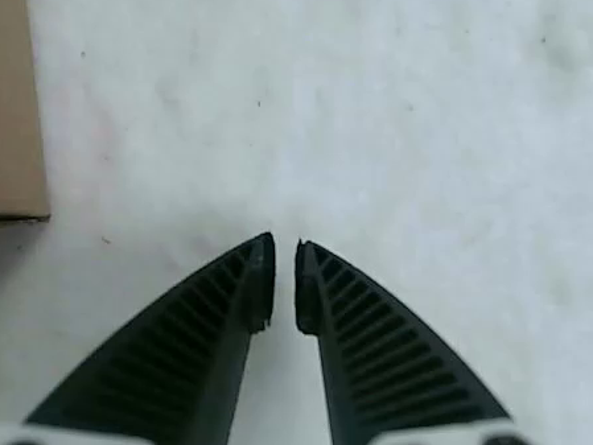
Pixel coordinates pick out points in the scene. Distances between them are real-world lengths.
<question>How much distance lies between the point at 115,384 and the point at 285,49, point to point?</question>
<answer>approx. 3.9 inches</answer>
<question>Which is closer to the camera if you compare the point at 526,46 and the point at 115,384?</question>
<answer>the point at 115,384</answer>
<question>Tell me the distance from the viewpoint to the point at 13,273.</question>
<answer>approx. 6.2 inches</answer>
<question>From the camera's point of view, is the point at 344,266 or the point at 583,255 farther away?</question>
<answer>the point at 583,255</answer>
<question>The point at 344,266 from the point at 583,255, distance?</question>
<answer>approx. 3.0 inches</answer>
